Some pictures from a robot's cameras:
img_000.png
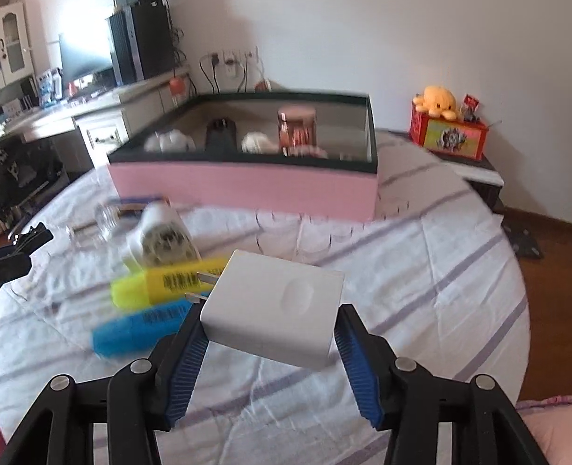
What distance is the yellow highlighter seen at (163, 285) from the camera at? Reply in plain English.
Measured from the camera, the yellow highlighter seen at (163, 285) is 18.1 cm away.
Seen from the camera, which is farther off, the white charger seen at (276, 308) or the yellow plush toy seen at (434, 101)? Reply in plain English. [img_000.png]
Of the white charger seen at (276, 308) and the yellow plush toy seen at (434, 101), the camera is farther from the yellow plush toy.
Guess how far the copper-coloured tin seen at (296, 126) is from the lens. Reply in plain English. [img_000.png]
The camera's distance to the copper-coloured tin seen at (296, 126) comes out to 31.1 cm.
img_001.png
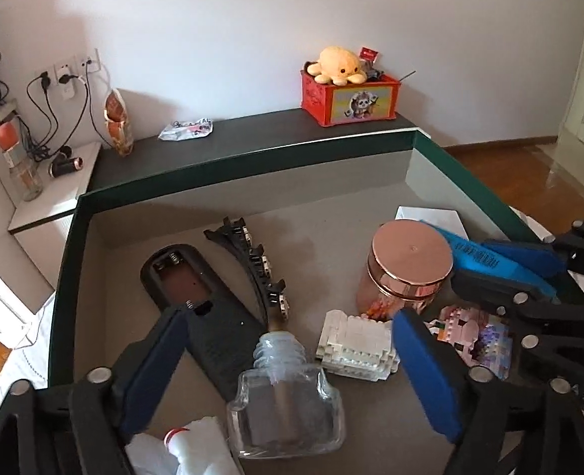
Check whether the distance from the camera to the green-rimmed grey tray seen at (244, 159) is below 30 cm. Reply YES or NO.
YES
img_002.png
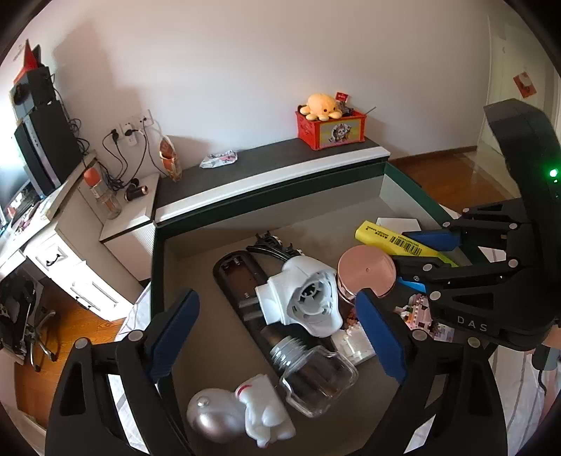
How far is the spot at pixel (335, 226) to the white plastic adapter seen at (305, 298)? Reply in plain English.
From the spot at pixel (335, 226) to the white plastic adapter seen at (305, 298) it is 11.6 cm.
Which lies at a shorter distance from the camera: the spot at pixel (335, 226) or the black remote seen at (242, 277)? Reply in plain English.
From the camera's viewpoint, the closer of the spot at pixel (335, 226) and the black remote seen at (242, 277) is the black remote seen at (242, 277).
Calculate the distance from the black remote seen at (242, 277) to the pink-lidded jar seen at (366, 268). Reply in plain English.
The Euclidean distance from the black remote seen at (242, 277) to the pink-lidded jar seen at (366, 268) measures 10.9 cm.
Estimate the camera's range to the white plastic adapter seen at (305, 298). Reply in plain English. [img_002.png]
The white plastic adapter seen at (305, 298) is at a depth of 15.2 cm.
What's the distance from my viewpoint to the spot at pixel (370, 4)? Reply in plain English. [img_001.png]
Looking through the camera, the spot at pixel (370, 4) is about 94.9 cm away.
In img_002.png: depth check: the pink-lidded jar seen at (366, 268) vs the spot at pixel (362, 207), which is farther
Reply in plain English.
Of the pink-lidded jar seen at (366, 268) and the spot at pixel (362, 207), the one sitting further away is the spot at pixel (362, 207).
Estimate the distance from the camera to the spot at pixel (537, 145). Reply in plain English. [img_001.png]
The camera sees the spot at pixel (537, 145) at a depth of 202.4 cm.
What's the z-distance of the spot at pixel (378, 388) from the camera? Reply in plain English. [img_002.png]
The estimated depth of the spot at pixel (378, 388) from the camera is 12.1 cm.
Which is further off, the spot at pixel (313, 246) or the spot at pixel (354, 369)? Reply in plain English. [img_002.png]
When the spot at pixel (313, 246) and the spot at pixel (354, 369) are compared by camera distance, the farther is the spot at pixel (313, 246).
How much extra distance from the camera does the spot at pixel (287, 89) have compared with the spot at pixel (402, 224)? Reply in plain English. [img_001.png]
From the viewpoint, the spot at pixel (287, 89) is farther than the spot at pixel (402, 224) by approximately 95.0 cm.
